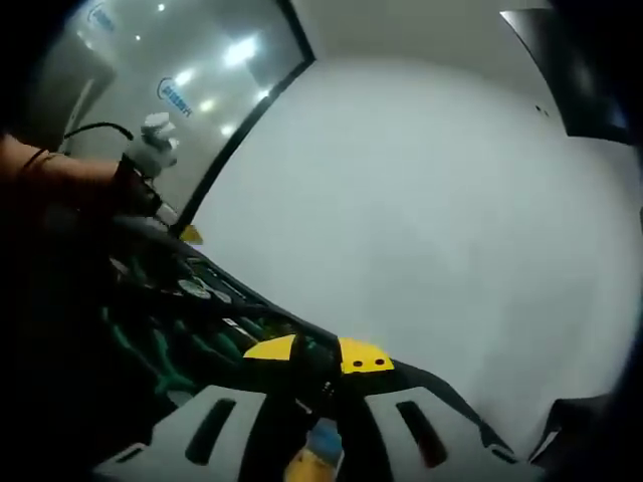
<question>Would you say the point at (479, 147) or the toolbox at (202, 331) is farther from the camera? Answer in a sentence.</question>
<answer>Comparing the point at (479, 147) with the toolbox at (202, 331), the object at greater depth is the point at (479, 147).</answer>
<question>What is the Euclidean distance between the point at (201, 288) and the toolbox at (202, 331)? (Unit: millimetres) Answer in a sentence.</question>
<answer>Between the point at (201, 288) and the toolbox at (202, 331), the distance is 143 mm.</answer>
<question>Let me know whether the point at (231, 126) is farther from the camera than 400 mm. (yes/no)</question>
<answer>yes</answer>
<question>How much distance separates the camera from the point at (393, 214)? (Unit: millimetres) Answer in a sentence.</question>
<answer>In camera coordinates, the point at (393, 214) has a depth of 666 mm.</answer>
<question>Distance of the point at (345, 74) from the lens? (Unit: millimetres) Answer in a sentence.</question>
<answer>Seen from the camera, the point at (345, 74) lies at a depth of 1012 mm.</answer>
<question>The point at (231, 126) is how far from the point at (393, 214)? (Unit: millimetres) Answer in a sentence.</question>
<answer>The direct distance between the point at (393, 214) and the point at (231, 126) works out to 956 mm.</answer>
